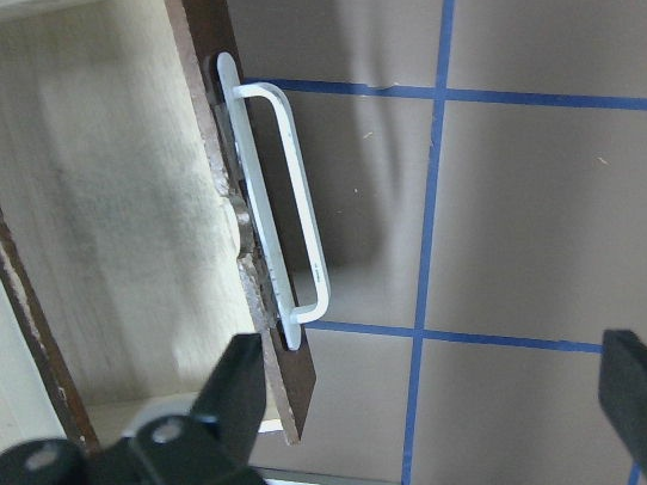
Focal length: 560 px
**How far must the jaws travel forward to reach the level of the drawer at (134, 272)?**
241 mm from the fingertips.

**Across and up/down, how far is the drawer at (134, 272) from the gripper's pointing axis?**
Move the gripper 207 mm to the left and 62 mm down.

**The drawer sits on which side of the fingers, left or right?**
Hmm, left.

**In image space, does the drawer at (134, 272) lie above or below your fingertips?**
The drawer at (134, 272) appears above the fingertips in the picture.

